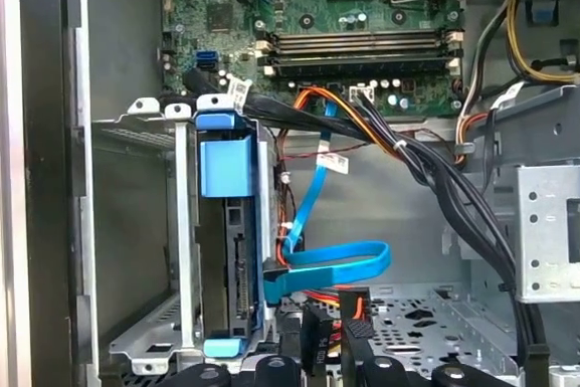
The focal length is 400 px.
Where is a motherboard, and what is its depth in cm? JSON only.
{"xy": [318, 22], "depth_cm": 32.5}
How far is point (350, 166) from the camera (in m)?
0.342
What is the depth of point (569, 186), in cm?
17.5
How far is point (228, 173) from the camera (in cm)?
18.5
